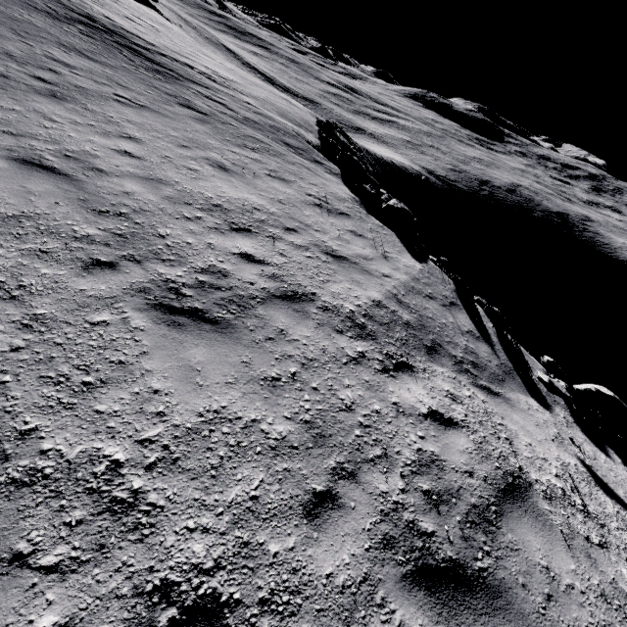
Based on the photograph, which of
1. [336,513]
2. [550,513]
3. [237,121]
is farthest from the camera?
[237,121]

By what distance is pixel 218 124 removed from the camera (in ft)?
37.1

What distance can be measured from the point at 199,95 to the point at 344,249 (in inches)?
430

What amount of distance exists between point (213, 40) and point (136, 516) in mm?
81274

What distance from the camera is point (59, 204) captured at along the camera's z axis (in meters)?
4.94

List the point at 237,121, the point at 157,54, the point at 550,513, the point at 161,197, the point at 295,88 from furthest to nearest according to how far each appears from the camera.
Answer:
1. the point at 295,88
2. the point at 157,54
3. the point at 237,121
4. the point at 161,197
5. the point at 550,513

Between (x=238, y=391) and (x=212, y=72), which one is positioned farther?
(x=212, y=72)

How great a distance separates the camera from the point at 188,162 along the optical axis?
794 centimetres

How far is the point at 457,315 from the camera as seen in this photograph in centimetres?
812

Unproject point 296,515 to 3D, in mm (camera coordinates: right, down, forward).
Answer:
(-159, 1875, 2906)

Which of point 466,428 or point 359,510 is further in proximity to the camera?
point 466,428

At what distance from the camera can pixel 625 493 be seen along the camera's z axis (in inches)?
220

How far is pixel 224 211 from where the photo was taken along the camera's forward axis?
679cm

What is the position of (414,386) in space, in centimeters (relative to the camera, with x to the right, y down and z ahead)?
(159, 115, 493)

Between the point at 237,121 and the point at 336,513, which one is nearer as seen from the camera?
the point at 336,513

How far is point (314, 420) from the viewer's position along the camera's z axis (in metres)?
3.72

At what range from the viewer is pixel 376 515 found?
125 inches

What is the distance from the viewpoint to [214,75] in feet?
57.6

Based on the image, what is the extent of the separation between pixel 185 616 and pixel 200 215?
593 centimetres

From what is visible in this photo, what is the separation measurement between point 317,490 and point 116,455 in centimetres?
189

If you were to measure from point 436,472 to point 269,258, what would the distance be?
14.5 ft

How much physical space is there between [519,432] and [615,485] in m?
2.14

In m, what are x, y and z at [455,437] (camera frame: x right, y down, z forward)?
(1.95, 1.71, 4.32)
